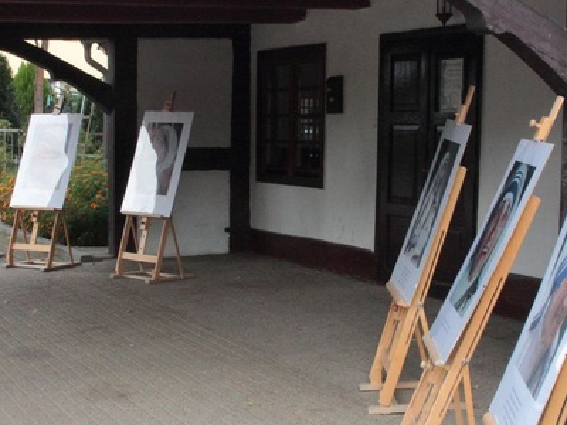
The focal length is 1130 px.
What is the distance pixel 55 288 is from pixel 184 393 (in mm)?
4269

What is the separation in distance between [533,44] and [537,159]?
1005 mm

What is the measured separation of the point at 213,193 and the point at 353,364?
5.46 m

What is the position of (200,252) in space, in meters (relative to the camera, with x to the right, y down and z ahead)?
(-0.94, 0.46, 12.72)

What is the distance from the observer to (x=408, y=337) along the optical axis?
6165 mm

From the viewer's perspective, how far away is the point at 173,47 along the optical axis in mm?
12396

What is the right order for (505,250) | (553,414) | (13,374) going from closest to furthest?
(553,414), (505,250), (13,374)

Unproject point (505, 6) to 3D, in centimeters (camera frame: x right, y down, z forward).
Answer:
(105, -97, 538)

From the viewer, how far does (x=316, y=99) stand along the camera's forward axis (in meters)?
11.6

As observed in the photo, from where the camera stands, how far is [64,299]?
10.2 metres

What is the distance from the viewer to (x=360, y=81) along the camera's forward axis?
35.0 feet

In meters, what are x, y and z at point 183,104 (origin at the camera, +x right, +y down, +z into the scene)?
(-1.11, -1.20, 12.52)

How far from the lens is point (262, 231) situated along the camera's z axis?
12585mm

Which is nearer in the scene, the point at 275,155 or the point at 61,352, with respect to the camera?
the point at 61,352

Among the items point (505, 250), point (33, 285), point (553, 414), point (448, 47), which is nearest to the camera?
point (553, 414)

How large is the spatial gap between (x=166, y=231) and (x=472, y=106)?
134 inches

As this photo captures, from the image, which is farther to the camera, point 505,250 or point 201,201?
point 201,201

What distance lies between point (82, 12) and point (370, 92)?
2773 mm

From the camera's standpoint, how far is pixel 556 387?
3.38 m

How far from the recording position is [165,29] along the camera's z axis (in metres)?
12.1

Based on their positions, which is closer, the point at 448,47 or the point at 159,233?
the point at 448,47

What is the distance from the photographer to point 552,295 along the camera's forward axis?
12.2ft

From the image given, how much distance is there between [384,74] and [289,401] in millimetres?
4337
